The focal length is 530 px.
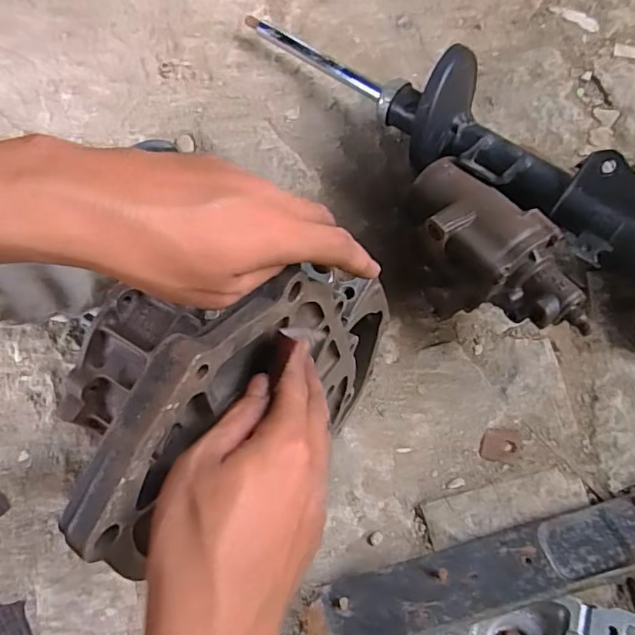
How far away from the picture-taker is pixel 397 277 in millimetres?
699

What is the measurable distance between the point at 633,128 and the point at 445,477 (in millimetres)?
518

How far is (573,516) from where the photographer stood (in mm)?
574

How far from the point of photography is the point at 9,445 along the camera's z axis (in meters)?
0.652

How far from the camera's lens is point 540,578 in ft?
1.746

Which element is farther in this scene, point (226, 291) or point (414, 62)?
point (414, 62)

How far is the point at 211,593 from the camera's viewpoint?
7.58 inches

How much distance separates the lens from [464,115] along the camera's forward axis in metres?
0.623

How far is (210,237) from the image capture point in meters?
0.220

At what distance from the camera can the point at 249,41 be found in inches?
30.62

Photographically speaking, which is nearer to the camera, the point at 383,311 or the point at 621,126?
the point at 383,311

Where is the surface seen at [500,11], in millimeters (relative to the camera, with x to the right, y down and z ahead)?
(267, -446, 778)

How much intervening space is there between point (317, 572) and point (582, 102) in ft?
2.262

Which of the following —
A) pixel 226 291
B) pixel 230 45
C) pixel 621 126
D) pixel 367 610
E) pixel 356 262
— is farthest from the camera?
pixel 230 45

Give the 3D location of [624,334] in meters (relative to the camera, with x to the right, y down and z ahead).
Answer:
(0.361, 0.020, 0.628)

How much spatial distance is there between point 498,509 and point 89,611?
470 mm

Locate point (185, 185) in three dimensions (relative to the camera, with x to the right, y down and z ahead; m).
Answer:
(-0.055, -0.055, 0.221)

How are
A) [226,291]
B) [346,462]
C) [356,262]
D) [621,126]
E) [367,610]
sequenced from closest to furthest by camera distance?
[226,291], [356,262], [367,610], [346,462], [621,126]

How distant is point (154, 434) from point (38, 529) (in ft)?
1.661

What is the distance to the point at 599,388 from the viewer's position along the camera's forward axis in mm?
627

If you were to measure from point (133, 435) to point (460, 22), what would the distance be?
78.5 cm

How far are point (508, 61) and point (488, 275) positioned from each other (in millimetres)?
399

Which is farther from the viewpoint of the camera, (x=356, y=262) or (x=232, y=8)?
(x=232, y=8)
